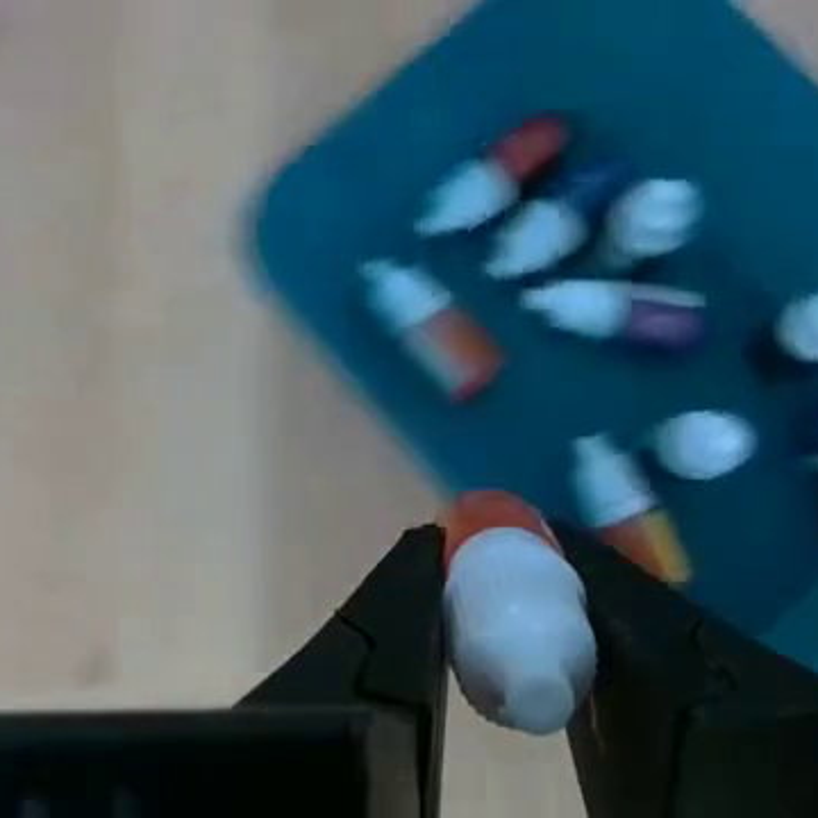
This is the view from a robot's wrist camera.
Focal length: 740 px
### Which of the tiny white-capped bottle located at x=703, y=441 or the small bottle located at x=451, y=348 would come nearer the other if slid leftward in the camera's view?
the tiny white-capped bottle

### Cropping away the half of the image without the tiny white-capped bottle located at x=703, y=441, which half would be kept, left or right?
right

